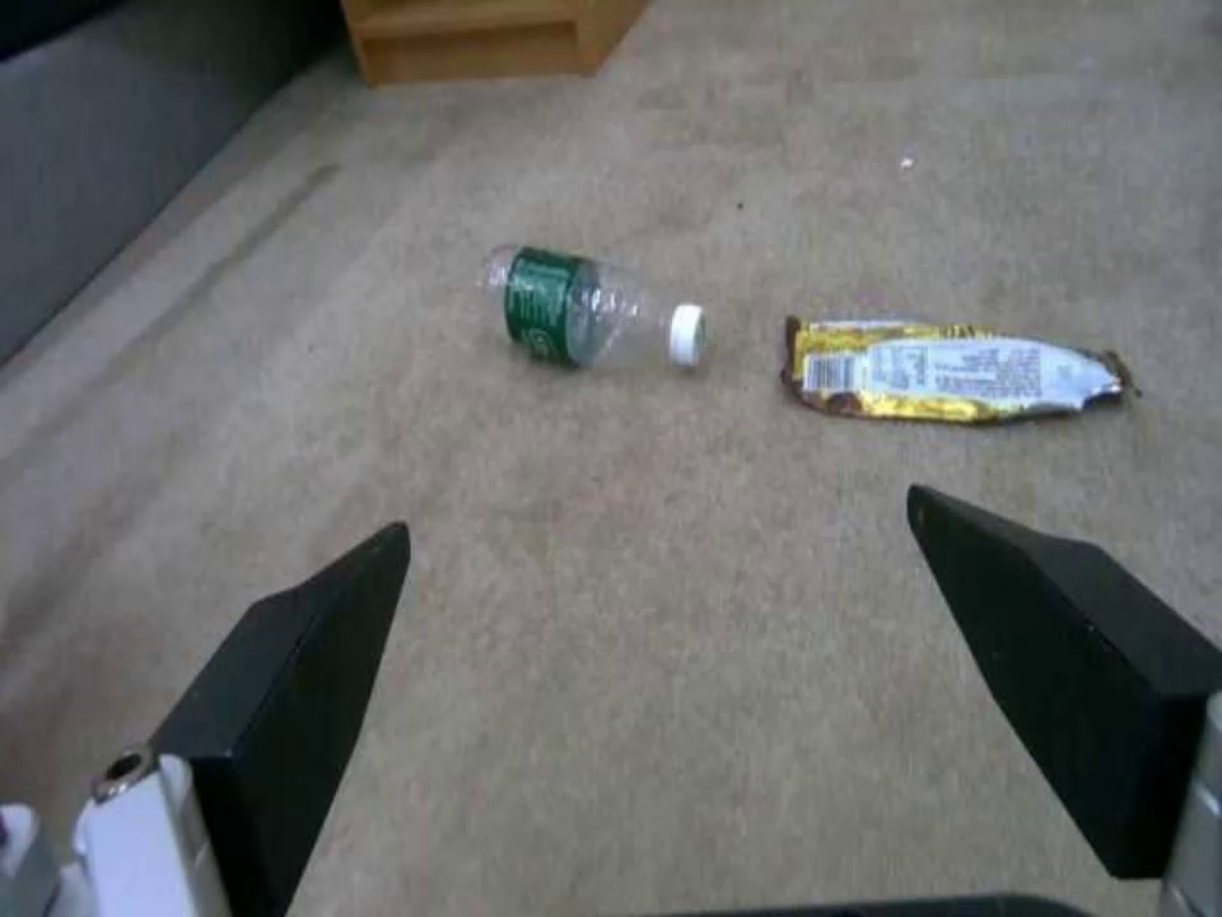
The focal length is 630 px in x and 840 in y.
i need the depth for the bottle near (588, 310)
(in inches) 17.8
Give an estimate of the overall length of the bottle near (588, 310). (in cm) 14.9
